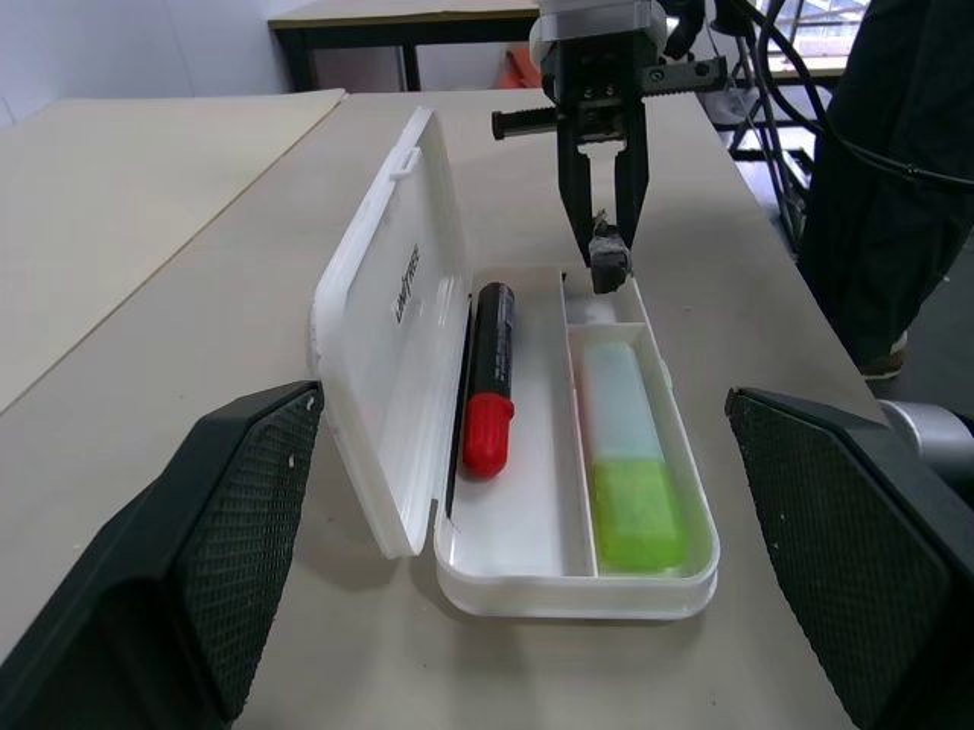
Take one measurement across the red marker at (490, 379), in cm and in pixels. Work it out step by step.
Actual size ≈ 1.5 cm
Edge pixels: (471, 378), (511, 381)
Size in pixels = √((511 - 471)² + (381 - 378)²) = 40 px
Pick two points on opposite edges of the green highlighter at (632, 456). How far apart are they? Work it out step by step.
Actual size ≈ 2.5 cm
Edge pixels: (589, 462), (661, 453)
Size in pixels = √((661 - 589)² + (462 - 453)²) = 73 px
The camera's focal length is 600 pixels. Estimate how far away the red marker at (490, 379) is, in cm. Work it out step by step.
Distance = focal length · actual size / size in pixels = 600 · 1.5 / 40 = 22.5 cm
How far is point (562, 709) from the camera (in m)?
0.153
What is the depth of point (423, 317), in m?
0.218
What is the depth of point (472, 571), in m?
0.183
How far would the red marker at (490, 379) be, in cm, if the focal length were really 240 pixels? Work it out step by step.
Distance = focal length · actual size / size in pixels = 240 · 1.5 / 40 = 9.0 cm
